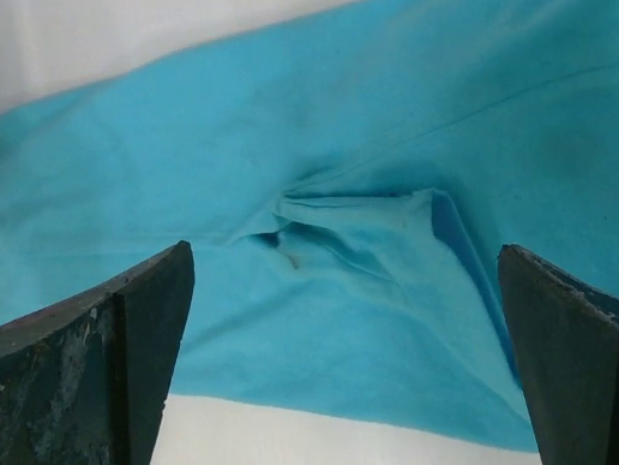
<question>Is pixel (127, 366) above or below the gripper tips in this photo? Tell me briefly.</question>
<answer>In the photo, pixel (127, 366) is below the gripper tips.</answer>
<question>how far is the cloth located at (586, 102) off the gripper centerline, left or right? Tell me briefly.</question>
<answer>It comes to 8.9 cm right.</answer>
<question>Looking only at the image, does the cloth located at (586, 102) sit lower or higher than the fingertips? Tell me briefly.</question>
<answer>The cloth located at (586, 102) is higher in the image.</answer>
